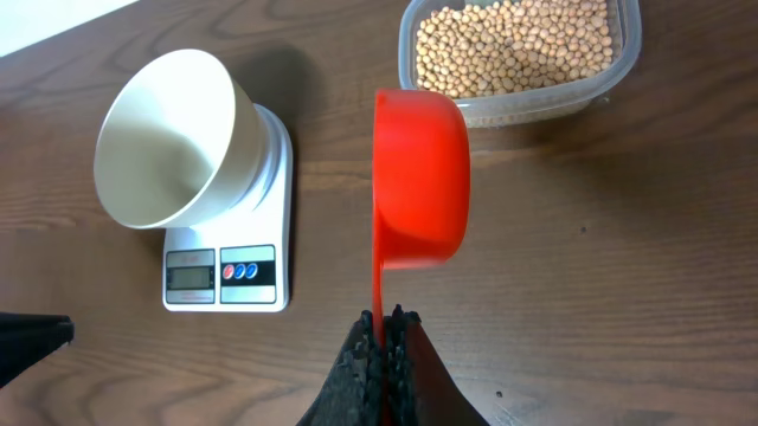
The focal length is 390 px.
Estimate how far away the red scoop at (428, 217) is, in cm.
10.5
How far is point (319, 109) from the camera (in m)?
0.404
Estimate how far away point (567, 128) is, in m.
0.307
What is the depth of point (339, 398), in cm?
6.3
